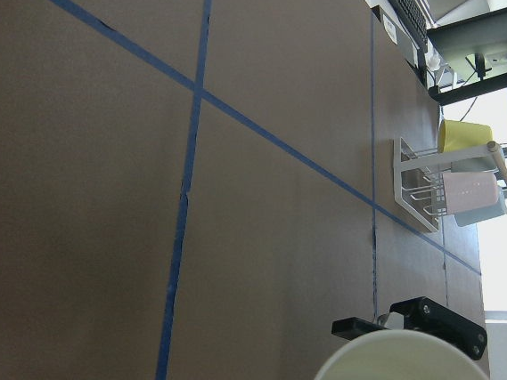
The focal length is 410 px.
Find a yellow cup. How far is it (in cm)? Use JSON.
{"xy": [457, 135], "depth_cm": 73.7}
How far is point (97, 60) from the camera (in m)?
0.306
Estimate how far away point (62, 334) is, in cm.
25.9
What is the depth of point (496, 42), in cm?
104.3
